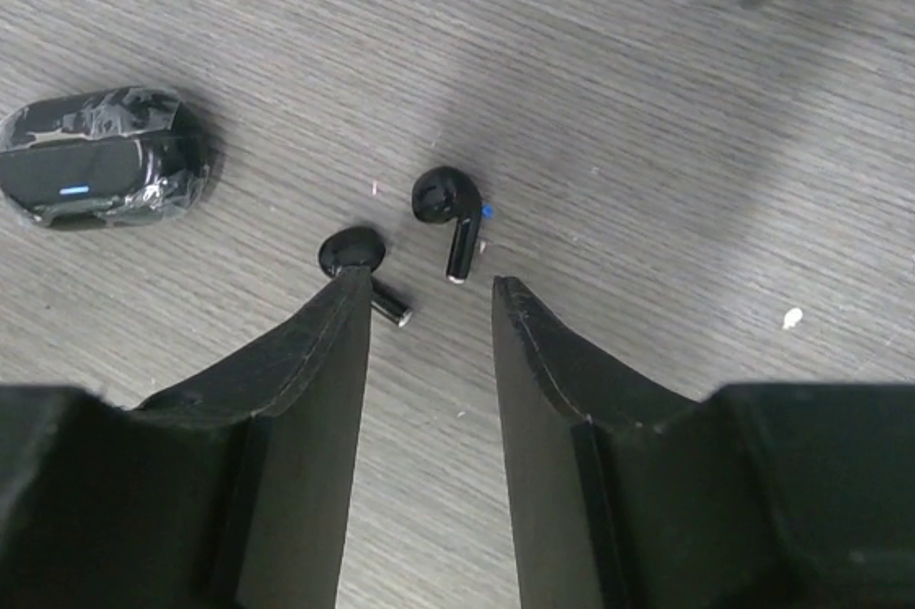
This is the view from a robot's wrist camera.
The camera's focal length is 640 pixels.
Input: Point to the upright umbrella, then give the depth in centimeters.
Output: upright umbrella not found
Input: Find the closed case. Give the pixel, then the depth in centimeters.
Output: (93, 162), 17.1cm
